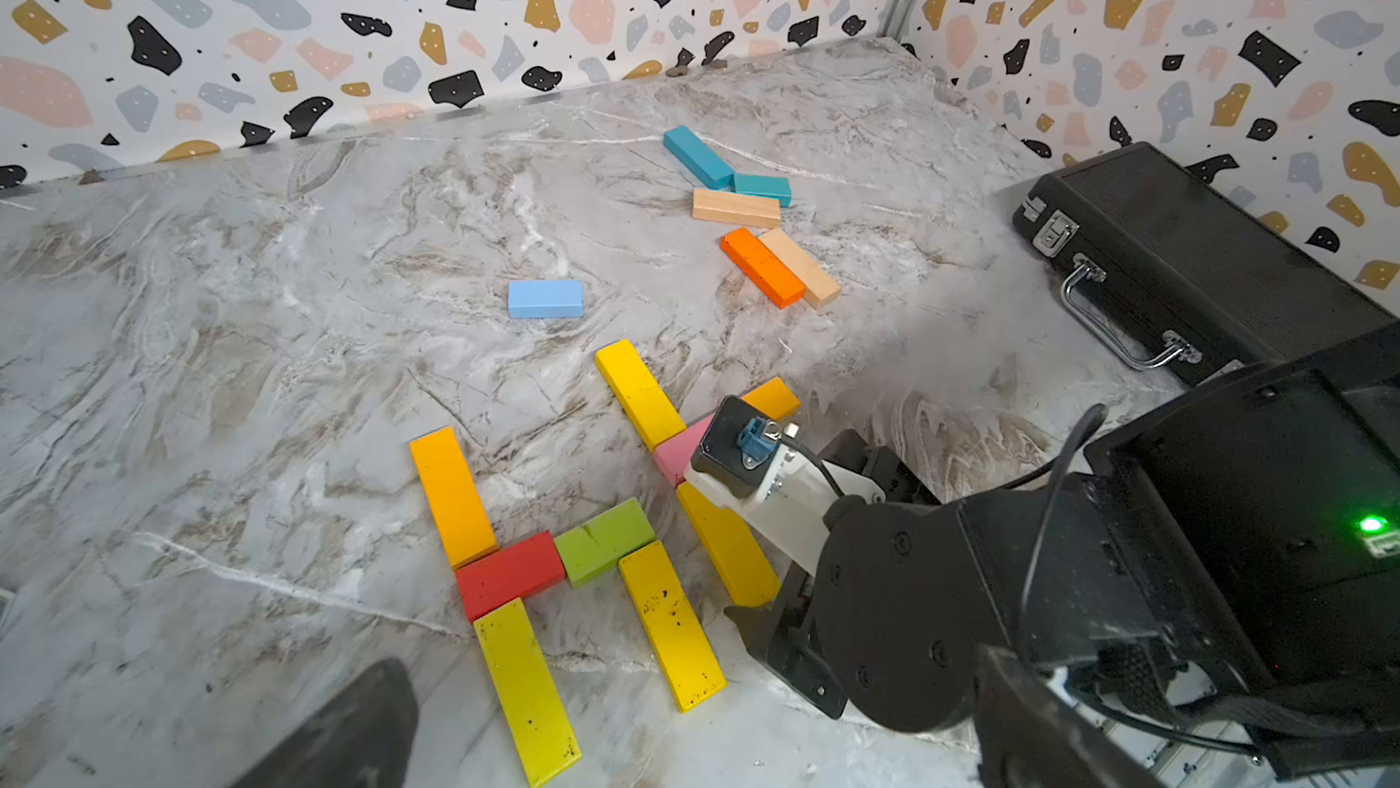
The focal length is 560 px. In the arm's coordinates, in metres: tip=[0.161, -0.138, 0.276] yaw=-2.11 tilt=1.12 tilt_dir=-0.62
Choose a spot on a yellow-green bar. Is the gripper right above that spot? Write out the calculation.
Yellow-green bar: pixel (527, 689)
Where the gripper would land: (615, 774)
Gap right in the image ≈ -0.052 m
Gap up in the image ≈ 0.036 m
Image right, in the arm's axes = (cos(yaw), sin(yaw)) = (cos(-2.11), sin(-2.11)) = (-0.513, -0.858)
Image up, in the arm's axes = (-sin(yaw), cos(yaw)) = (0.858, -0.513)
Move = gap right × image right + gap up × image up = -0.052 × (-0.513, -0.858) + 0.036 × (0.858, -0.513) = (0.058, 0.026) m
New position = tip + move = (0.161, -0.138) + (0.058, 0.026) = (0.219, -0.112) m
Distance to move = √(0.058² + 0.026²) = 0.064 m
Lined up (within 0.02 m)? 0.064 ≥ 0.02, so no
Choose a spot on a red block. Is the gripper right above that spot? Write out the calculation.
Red block: pixel (509, 577)
Where the gripper would land: (615, 774)
Gap right in the image ≈ -0.071 m
Gap up in the image ≈ 0.091 m
Image right, in the arm's axes = (cos(yaw), sin(yaw)) = (cos(-2.11), sin(-2.11)) = (-0.513, -0.858)
Image up, in the arm's axes = (-sin(yaw), cos(yaw)) = (0.858, -0.513)
Move = gap right × image right + gap up × image up = -0.071 × (-0.513, -0.858) + 0.091 × (0.858, -0.513) = (0.115, 0.014) m
New position = tip + move = (0.161, -0.138) + (0.115, 0.014) = (0.276, -0.124) m
Distance to move = √(0.115² + 0.014²) = 0.116 m
Lined up (within 0.02 m)? 0.116 ≥ 0.02, so no
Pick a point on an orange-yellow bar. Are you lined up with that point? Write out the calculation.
Orange-yellow bar: pixel (451, 495)
Where the gripper would land: (615, 774)
Gap right in the image ≈ -0.117 m
Gap up in the image ≈ 0.140 m
Image right, in the arm's axes = (cos(yaw), sin(yaw)) = (cos(-2.11), sin(-2.11)) = (-0.513, -0.858)
Image up, in the arm's axes = (-sin(yaw), cos(yaw)) = (0.858, -0.513)
Move = gap right × image right + gap up × image up = -0.117 × (-0.513, -0.858) + 0.140 × (0.858, -0.513) = (0.180, 0.029) m
New position = tip + move = (0.161, -0.138) + (0.180, 0.029) = (0.341, -0.109) m
Distance to move = √(0.180² + 0.029²) = 0.182 m
Lined up (within 0.02 m)? 0.182 ≥ 0.02, so no
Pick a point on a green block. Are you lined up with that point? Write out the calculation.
Green block: pixel (603, 540)
Where the gripper would land: (615, 774)
Gap right in the image ≈ -0.017 m
Gap up in the image ≈ 0.116 m
Image right, in the arm's axes = (cos(yaw), sin(yaw)) = (cos(-2.11), sin(-2.11)) = (-0.513, -0.858)
Image up, in the arm's axes = (-sin(yaw), cos(yaw)) = (0.858, -0.513)
Move = gap right × image right + gap up × image up = -0.017 × (-0.513, -0.858) + 0.116 × (0.858, -0.513) = (0.108, -0.045) m
New position = tip + move = (0.161, -0.138) + (0.108, -0.045) = (0.269, -0.183) m
Distance to move = √(0.108² + (-0.045)²) = 0.117 m
Lined up (within 0.02 m)? 0.117 ≥ 0.02, so no
